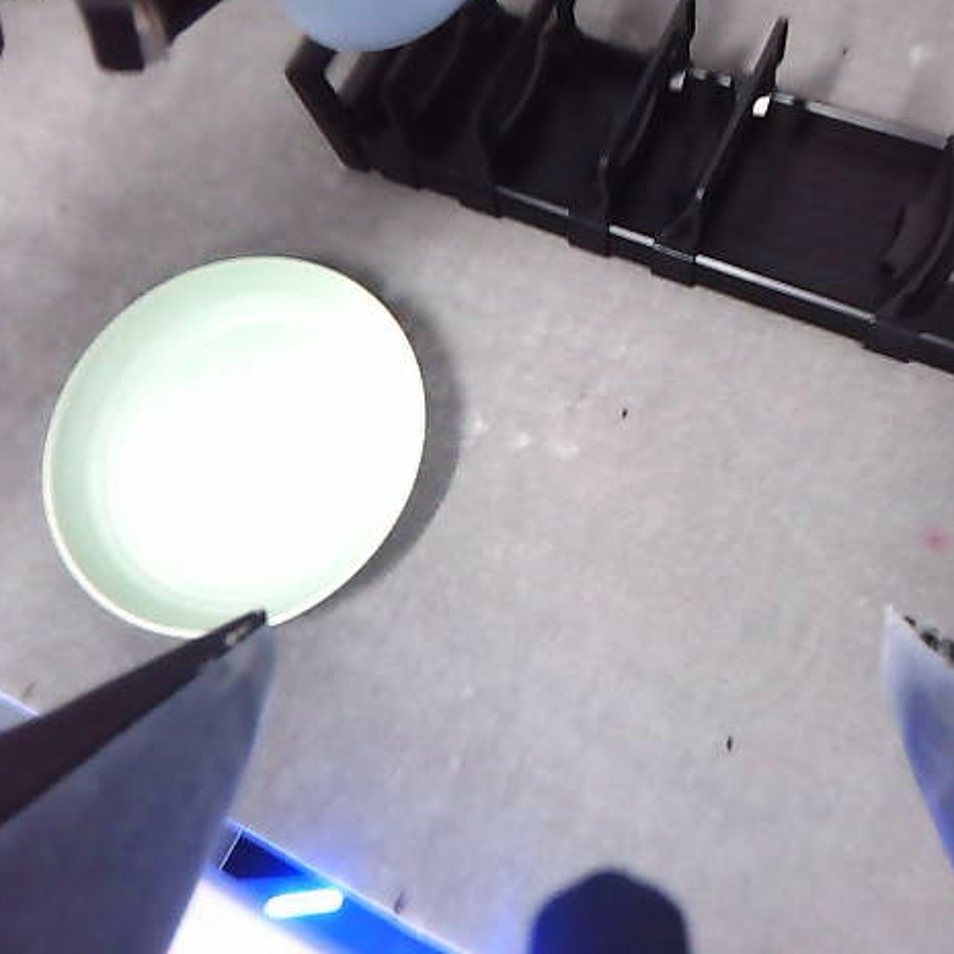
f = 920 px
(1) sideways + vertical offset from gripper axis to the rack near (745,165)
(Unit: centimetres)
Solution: 8.0 right; 4.0 up
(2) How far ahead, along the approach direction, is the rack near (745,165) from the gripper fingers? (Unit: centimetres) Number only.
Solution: 40.2
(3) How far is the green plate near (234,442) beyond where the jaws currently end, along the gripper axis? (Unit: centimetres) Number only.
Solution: 34.6
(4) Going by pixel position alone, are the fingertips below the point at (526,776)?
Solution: no
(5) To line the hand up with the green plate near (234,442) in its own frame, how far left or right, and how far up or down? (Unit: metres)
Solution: 0.191 left; 0.097 down
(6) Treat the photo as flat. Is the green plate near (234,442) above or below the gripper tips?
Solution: above
